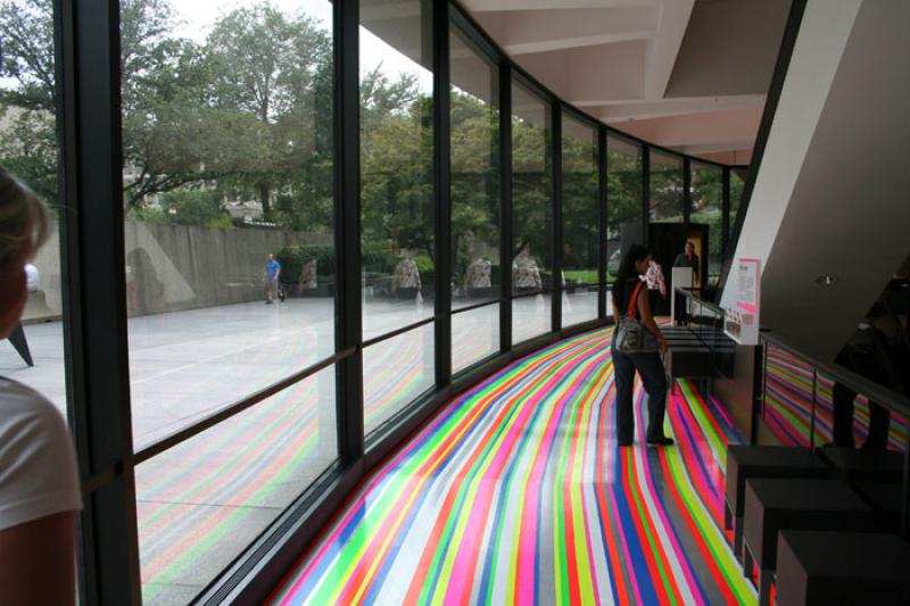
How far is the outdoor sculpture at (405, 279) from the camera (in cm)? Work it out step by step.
Edges: (406, 255), (406, 298)
Physical span ~ 37.8 cm
Span in pixels = 298 - 255 = 43 px
Focal length ~ 680 px
Depth = focal length * physical span / span in pixels = 680 * 37.8 / 43 = 597.8 cm
